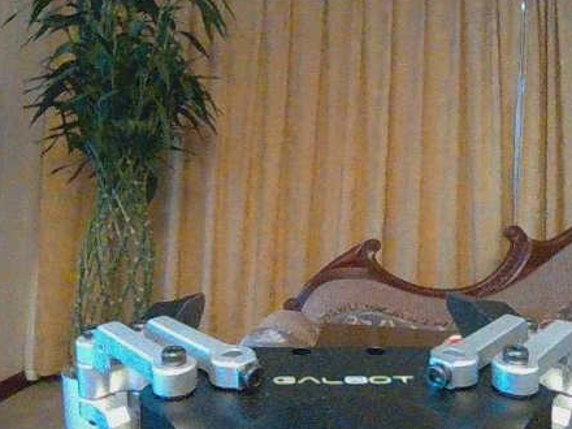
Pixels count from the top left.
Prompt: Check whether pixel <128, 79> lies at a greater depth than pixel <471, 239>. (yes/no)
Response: no

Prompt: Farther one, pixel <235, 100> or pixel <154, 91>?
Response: pixel <235, 100>

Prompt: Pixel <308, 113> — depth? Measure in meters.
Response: 2.62

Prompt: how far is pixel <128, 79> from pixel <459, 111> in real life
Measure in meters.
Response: 1.58

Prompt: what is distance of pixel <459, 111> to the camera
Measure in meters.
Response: 2.51

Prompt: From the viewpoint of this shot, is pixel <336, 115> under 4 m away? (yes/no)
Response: yes

